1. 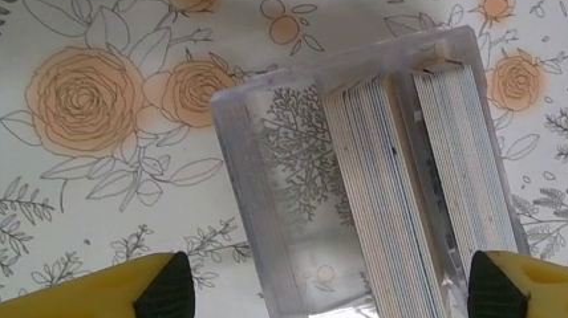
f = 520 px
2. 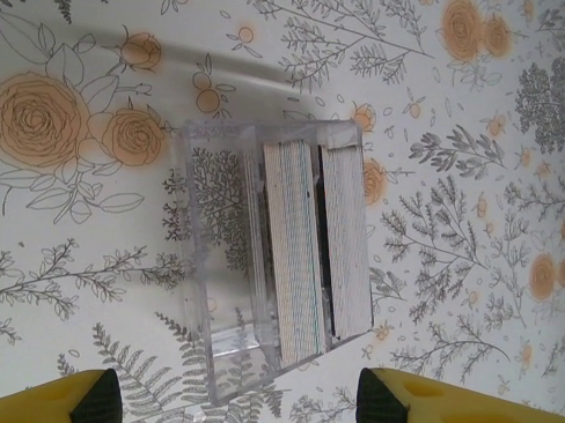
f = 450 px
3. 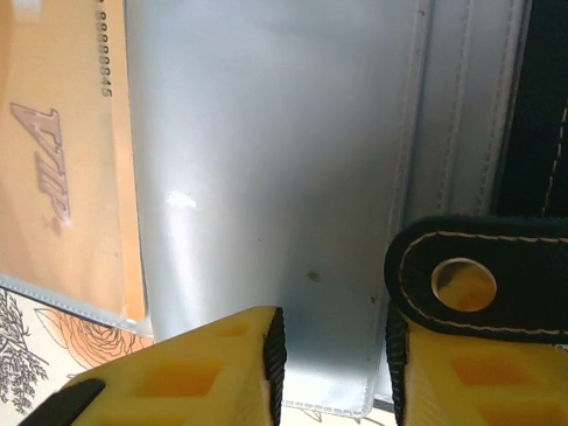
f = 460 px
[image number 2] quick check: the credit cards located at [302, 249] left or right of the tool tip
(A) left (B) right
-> (B) right
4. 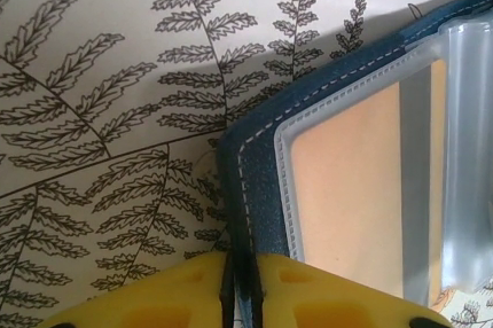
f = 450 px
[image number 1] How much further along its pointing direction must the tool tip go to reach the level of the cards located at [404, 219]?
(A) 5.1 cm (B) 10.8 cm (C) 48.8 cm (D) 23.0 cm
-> (A) 5.1 cm
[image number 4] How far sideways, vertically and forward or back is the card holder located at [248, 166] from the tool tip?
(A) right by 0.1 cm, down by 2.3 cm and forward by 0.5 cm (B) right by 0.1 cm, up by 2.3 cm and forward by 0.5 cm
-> (B) right by 0.1 cm, up by 2.3 cm and forward by 0.5 cm
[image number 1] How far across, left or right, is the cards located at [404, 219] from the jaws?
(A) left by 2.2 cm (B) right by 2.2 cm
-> (B) right by 2.2 cm
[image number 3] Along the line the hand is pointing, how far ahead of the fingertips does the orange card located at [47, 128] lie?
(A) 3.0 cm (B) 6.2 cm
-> (A) 3.0 cm
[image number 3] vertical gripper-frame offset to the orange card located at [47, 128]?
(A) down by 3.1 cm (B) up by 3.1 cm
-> (B) up by 3.1 cm
